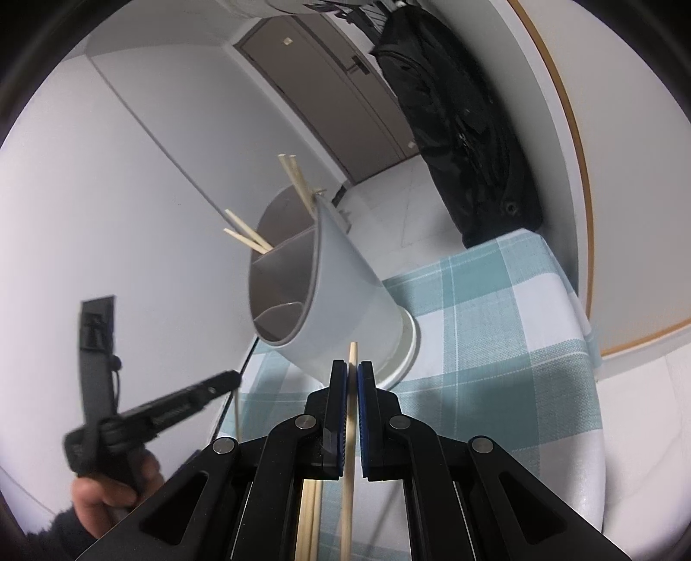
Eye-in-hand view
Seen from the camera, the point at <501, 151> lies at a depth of 28 centimeters.
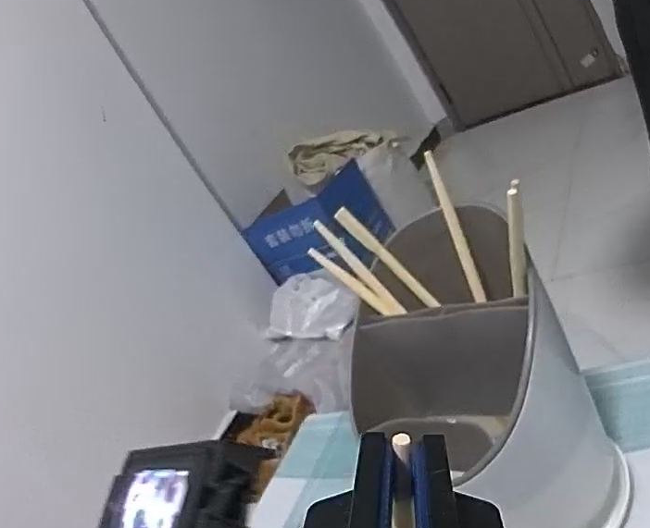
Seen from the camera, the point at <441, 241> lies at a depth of 28 centimeters.
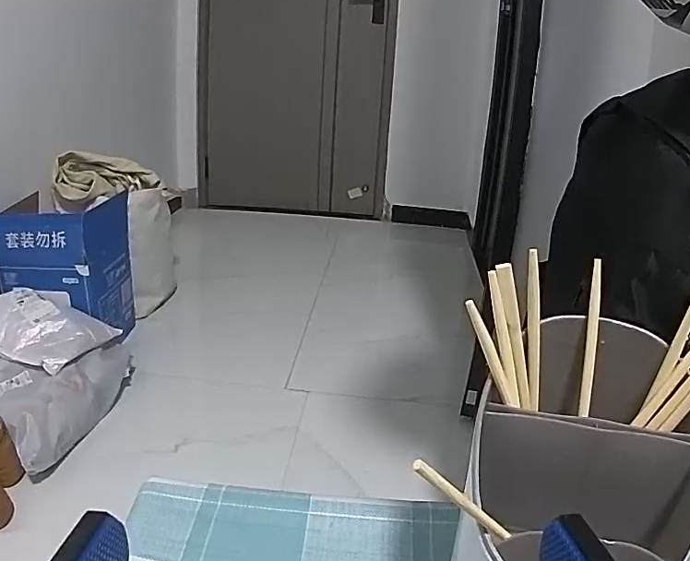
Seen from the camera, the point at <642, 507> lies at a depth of 22 centimeters.
